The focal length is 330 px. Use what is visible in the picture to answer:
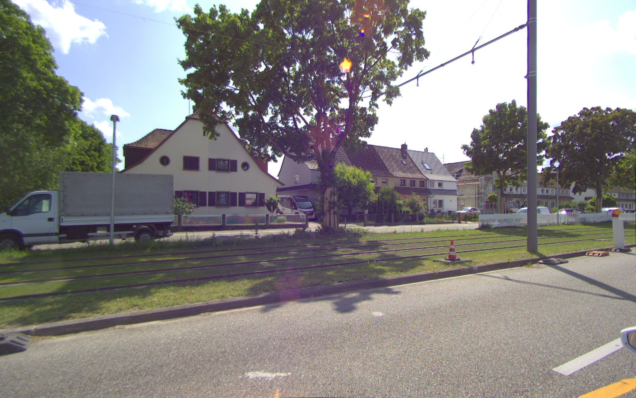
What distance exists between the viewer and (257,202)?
30.0 m

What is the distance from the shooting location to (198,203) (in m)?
27.3

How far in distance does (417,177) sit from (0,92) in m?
43.4

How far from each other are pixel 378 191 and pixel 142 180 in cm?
2491

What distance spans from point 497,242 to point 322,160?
30.3 ft

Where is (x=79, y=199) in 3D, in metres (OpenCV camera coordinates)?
(-8.87, -0.08, 12.00)

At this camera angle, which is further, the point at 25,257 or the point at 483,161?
the point at 483,161

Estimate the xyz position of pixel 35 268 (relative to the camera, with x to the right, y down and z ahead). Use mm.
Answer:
(-6806, 1549, 7796)

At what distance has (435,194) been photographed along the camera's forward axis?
159 feet

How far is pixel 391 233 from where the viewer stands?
1715 centimetres

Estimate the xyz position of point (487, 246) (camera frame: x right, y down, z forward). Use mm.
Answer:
(6202, 1603, 12094)

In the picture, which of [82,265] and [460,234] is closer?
[82,265]

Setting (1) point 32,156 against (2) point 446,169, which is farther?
(2) point 446,169

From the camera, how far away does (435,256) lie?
8743 millimetres

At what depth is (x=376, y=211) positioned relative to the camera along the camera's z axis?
29.9m

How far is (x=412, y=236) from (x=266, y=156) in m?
11.8

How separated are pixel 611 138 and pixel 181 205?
1583 inches

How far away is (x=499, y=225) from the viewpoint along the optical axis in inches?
934

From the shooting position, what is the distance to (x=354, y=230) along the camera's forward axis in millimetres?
17682

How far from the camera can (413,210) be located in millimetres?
32036

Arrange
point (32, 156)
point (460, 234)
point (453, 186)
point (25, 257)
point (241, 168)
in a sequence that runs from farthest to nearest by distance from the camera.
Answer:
point (453, 186)
point (241, 168)
point (32, 156)
point (460, 234)
point (25, 257)

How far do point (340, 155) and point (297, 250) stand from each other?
104ft

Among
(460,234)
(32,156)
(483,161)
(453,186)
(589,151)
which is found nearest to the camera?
(460,234)
